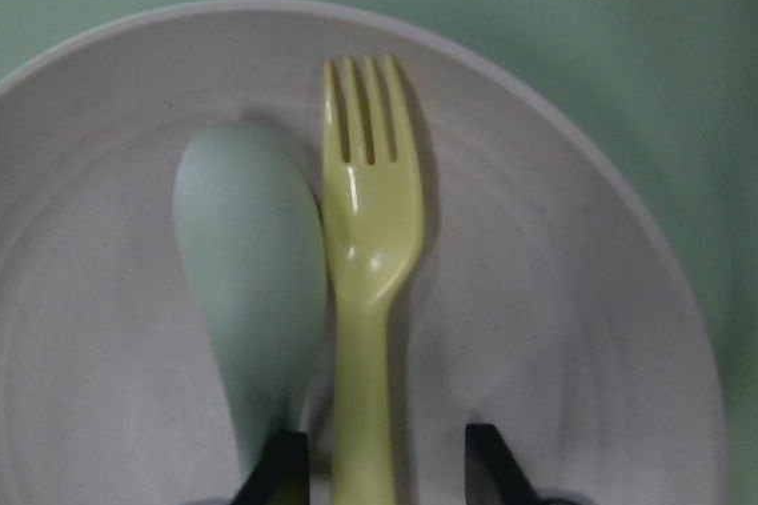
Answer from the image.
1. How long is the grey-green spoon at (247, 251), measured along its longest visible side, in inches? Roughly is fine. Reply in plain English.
A ruler laid along the grey-green spoon at (247, 251) would read about 3 inches.
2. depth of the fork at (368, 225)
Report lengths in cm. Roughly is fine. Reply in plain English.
The estimated depth of the fork at (368, 225) from the camera is 15 centimeters.
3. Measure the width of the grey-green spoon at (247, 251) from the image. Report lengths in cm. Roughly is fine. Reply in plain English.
The true width of the grey-green spoon at (247, 251) is 3 centimeters.
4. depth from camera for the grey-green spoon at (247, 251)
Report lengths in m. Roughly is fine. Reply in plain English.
Relative to the camera, the grey-green spoon at (247, 251) sits at a depth of 0.14 meters.
